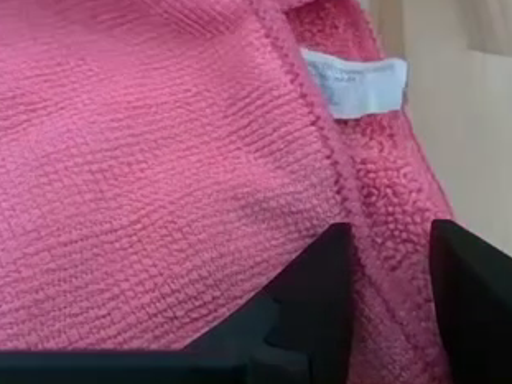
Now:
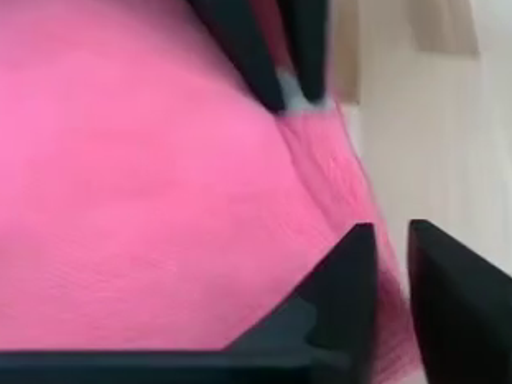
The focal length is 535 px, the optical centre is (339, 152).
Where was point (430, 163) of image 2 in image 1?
[486, 176]
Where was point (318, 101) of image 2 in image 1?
moved
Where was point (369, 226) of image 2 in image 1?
on the gripper
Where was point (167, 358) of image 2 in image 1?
on the gripper
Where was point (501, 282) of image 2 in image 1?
on the gripper
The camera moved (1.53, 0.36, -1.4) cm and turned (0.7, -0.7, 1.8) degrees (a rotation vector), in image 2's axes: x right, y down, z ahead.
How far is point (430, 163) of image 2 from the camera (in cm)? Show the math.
Same point in image 1: (486, 176)
Lens distortion: small
With the camera's turn undone = (486, 176) rotated by (-0.7, 0.7, -1.8) degrees = (494, 178)
Parallax in x = 494 - 430 = 64 px
Pixels from centre = 494 - 339 = 155 px
Depth = (focal length * move right - pixels from centre * move ahead) / parallax = (535 * 1.53 - 155 * (-1.4)) / 64 = (818.55 - (-217)) / 64 = 1035.55 / 64 = 16.2 cm
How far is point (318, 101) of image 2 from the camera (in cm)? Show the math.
Same point in image 1: it moved, so can't triangulate
Depth by eye: about 16.0 cm
